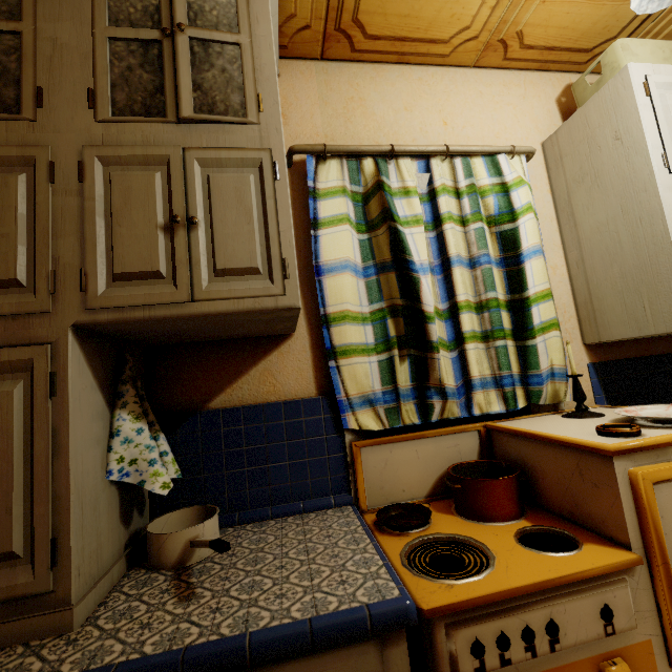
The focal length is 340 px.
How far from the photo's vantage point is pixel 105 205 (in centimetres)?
95

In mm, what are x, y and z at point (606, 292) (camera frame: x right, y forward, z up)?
(1260, 1565, 203)

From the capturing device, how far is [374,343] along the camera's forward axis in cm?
149

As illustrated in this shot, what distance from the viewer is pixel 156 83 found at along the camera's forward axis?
103 centimetres

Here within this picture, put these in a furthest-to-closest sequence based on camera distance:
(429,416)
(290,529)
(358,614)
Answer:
(429,416)
(290,529)
(358,614)

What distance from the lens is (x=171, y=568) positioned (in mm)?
1017

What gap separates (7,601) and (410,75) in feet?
8.25

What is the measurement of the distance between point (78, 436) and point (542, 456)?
4.78ft

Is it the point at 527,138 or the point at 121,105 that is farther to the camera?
the point at 527,138

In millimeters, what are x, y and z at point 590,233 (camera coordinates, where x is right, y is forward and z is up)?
(1224, 1615, 492)

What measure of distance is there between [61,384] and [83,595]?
531 millimetres

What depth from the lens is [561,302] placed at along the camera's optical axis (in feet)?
5.65

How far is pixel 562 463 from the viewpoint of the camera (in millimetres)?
1115

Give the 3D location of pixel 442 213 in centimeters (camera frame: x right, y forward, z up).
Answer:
(51, 160, 58)

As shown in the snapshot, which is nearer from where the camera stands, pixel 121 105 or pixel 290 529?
pixel 121 105

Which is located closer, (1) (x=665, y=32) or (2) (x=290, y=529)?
(2) (x=290, y=529)

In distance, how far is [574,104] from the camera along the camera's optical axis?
1.93 meters

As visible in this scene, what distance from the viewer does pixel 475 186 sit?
5.35ft

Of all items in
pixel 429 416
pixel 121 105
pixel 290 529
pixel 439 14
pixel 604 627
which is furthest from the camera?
pixel 439 14

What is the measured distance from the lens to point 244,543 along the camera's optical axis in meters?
1.14

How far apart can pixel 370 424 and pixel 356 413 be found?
0.08 meters

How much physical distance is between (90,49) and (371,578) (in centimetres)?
170

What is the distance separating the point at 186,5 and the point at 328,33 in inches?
30.3
